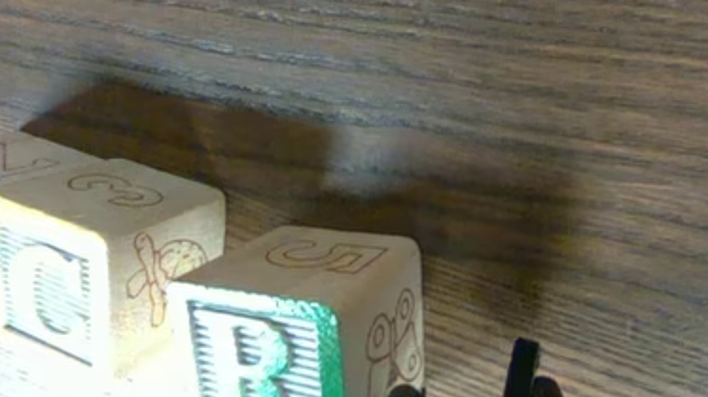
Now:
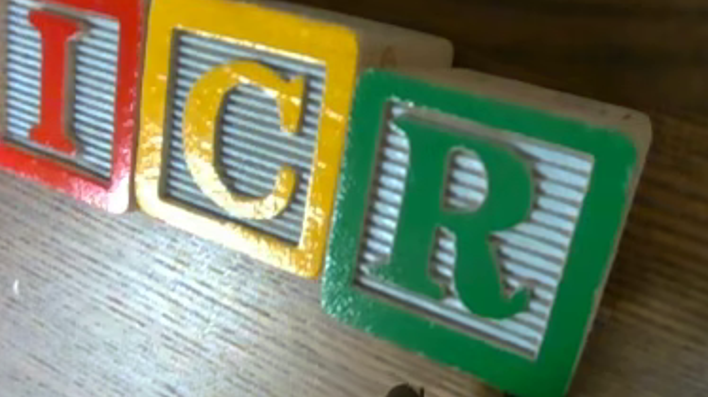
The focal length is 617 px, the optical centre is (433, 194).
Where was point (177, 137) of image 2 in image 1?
[8, 288]
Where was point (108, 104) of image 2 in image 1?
out of view
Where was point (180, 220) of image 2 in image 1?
[19, 344]
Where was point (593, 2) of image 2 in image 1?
[304, 160]
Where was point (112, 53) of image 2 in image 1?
out of view
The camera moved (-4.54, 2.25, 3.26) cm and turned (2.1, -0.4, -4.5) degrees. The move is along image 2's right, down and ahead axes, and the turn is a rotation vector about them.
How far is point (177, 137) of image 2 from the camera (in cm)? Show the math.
Same point in image 1: (8, 288)
Lens distortion: small
Without the rotation = (8, 288) rotated by (-2.1, 0.4, 4.5) degrees = (5, 277)
Parallax in x = 5 - 177 = -172 px
Pixels from centre = 5 - 433 = -428 px
Depth = (focal length × move right - pixels from centre × move ahead) / parallax = (617 × (-4.54) - (-428) × 3.26) / (-172) = (-2801.18 - (-1395.28)) / (-172) = -1405.9 / (-172) = 8.2 cm
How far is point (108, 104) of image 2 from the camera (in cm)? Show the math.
Same point in image 1: out of view, so can't triangulate
Estimated depth ≈ 8.1 cm
